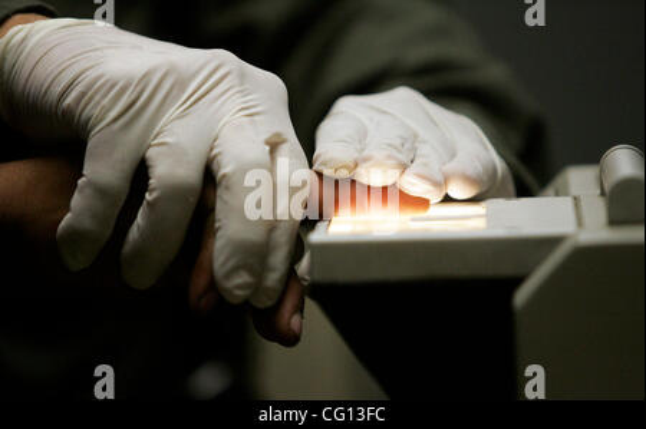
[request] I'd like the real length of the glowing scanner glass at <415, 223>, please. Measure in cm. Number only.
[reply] 7.3
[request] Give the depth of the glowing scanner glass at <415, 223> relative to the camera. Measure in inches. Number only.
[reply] 18.4
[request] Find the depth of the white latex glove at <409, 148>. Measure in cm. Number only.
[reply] 51.7
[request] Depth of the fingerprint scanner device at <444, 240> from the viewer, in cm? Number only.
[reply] 43.3
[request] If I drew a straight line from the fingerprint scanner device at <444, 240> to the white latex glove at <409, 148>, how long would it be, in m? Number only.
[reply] 0.096
